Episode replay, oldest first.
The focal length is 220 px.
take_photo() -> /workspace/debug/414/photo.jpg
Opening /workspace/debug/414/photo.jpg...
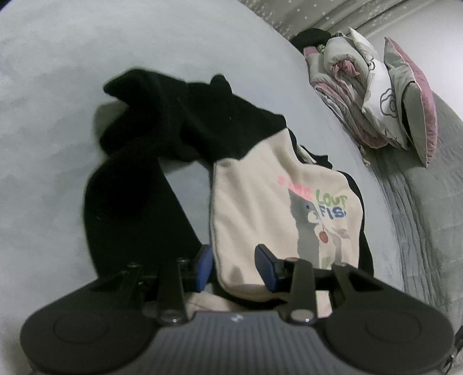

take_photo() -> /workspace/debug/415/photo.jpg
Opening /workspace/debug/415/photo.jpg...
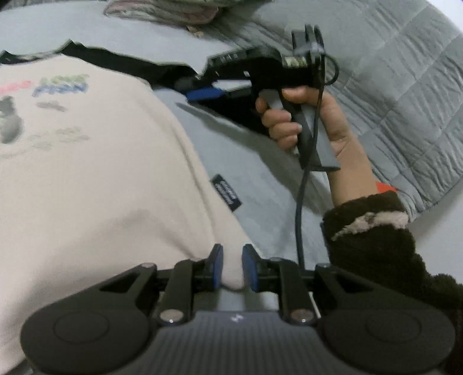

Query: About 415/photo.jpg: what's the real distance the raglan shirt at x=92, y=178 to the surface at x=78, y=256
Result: About 6.5 cm
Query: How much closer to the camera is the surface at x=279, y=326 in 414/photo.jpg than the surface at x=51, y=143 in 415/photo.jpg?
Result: 9.7 cm
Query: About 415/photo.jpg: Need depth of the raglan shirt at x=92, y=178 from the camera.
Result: About 14.9 cm
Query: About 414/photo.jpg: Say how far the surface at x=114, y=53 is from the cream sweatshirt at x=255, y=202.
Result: About 23.5 cm
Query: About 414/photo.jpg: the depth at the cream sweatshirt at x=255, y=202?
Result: About 21.7 cm
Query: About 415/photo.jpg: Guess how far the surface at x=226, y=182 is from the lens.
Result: About 24.1 cm
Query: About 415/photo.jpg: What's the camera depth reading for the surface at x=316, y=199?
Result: About 30.5 cm
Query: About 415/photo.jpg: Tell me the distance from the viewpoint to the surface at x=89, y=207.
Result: About 13.3 cm
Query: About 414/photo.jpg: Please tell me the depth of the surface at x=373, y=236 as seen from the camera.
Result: About 51.3 cm
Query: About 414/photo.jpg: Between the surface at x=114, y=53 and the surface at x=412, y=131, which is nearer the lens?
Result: The surface at x=114, y=53
